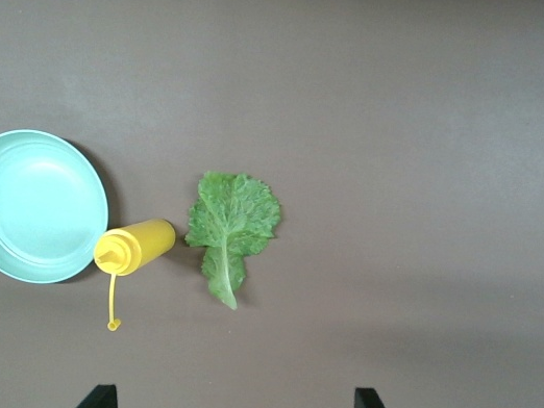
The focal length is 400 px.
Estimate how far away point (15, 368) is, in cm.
58.8
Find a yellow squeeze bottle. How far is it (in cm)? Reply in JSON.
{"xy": [123, 249], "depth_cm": 39.0}
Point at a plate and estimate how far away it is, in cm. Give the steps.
Pixel: (30, 194)
Endpoints: (1, 271), (62, 140)
Size in pixels = √((62 − 1)² + (271 − 140)²) = 145 px
True size ≈ 19.6 cm
Depth = focal length × true size / size in pixels = 400 × 19.6 / 145 = 54.1 cm
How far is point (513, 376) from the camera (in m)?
0.546
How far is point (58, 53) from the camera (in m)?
0.506
